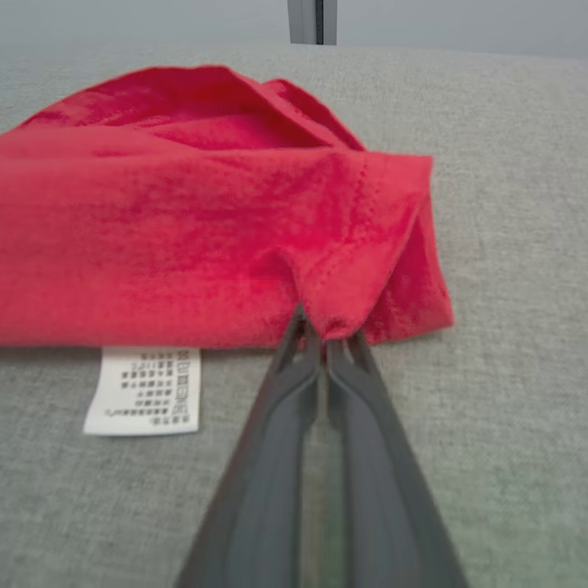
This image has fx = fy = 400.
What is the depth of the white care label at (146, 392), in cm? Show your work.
Physical size ≈ 2.7 cm
Opposite edges: (95, 392), (201, 392)
Size in the image = 201 − 95 = 106 px
Depth = focal length × physical size / size in the image = 400 × 2.7 / 106 = 10.2 cm
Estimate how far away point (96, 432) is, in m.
0.096
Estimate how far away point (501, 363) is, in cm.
10.8
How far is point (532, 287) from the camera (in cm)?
12.5
